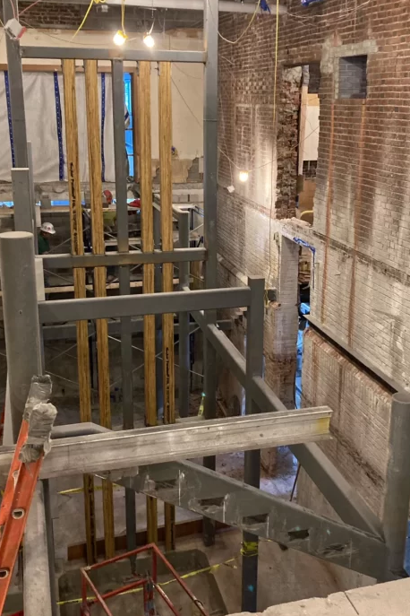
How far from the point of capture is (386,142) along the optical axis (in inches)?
220

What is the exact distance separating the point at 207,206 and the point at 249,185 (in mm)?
4290

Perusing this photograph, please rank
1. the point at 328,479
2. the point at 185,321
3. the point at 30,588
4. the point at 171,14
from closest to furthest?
the point at 30,588, the point at 328,479, the point at 185,321, the point at 171,14

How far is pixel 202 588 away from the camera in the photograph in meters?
6.17

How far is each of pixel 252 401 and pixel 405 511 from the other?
5.46 feet

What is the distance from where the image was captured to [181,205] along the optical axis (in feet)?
37.8

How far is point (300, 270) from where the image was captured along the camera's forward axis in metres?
11.4

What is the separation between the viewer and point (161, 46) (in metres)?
11.1

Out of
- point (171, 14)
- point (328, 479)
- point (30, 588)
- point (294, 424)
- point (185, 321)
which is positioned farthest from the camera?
point (171, 14)

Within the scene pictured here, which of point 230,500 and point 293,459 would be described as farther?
point 293,459

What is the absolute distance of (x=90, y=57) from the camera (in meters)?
4.93

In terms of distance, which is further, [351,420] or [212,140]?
[351,420]

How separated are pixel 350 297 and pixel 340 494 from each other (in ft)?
11.7

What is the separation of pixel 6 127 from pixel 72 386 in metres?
4.85

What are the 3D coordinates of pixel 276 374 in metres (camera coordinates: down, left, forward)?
(0.97, -1.04, 8.86)

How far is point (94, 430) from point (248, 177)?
7224 millimetres

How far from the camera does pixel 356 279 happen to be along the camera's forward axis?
6.30m

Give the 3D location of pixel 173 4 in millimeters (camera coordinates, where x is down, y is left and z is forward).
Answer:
(-4005, 419, 7782)

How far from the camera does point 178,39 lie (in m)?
11.1

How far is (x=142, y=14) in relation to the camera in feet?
33.9

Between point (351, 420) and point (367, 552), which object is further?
point (351, 420)

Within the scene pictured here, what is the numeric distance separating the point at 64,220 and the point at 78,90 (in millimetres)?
2655

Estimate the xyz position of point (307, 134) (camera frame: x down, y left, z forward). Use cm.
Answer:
(-346, -204, 1188)
